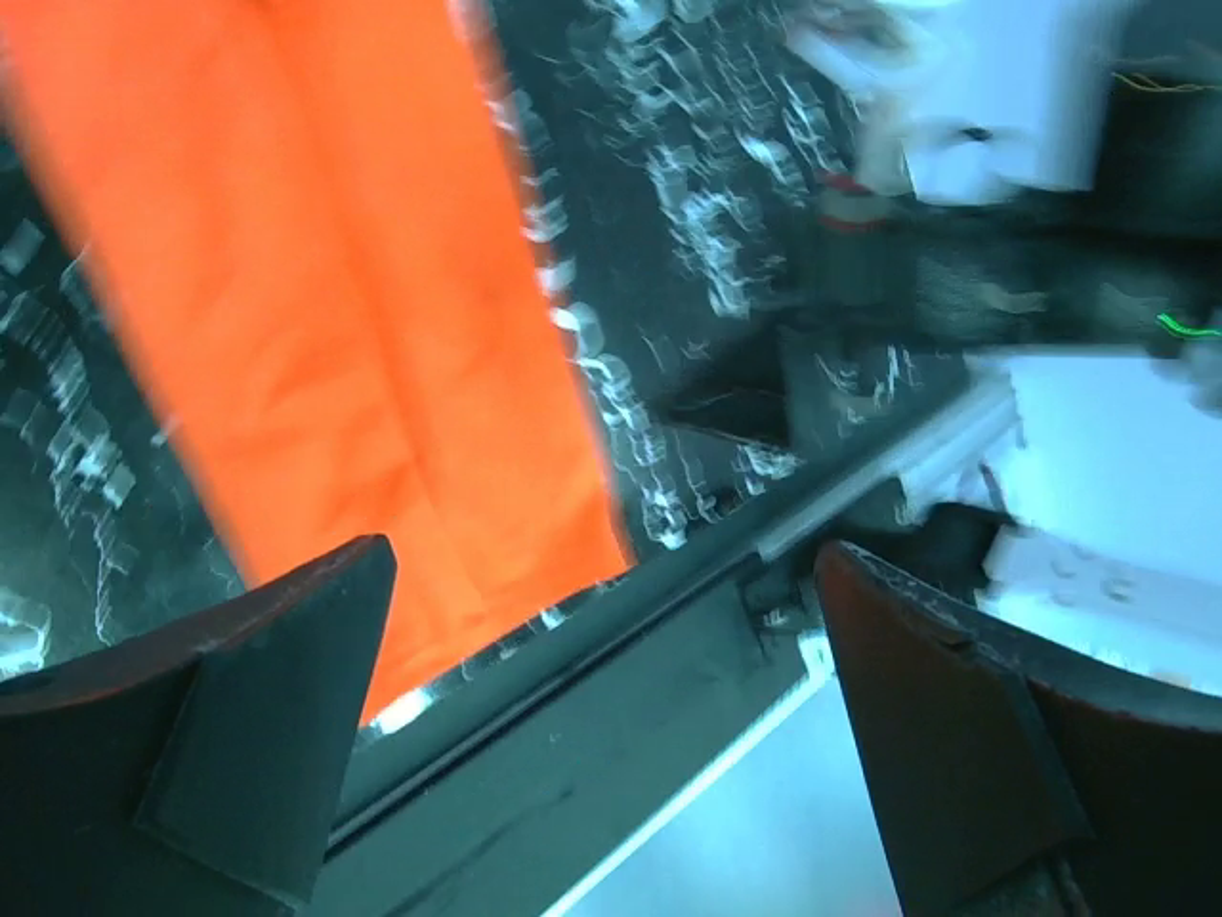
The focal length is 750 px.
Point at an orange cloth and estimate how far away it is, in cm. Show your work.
Location: (281, 176)
Edge pixels: (141, 381), (516, 190)
Size in pixels = √((516 - 141)² + (381 - 190)²) = 421 px
Actual size ≈ 22.9 cm
Depth = focal length × actual size / size in pixels = 750 × 22.9 / 421 = 40.8 cm
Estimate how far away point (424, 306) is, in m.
0.419
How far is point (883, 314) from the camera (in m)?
0.285
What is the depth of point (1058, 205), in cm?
24.5
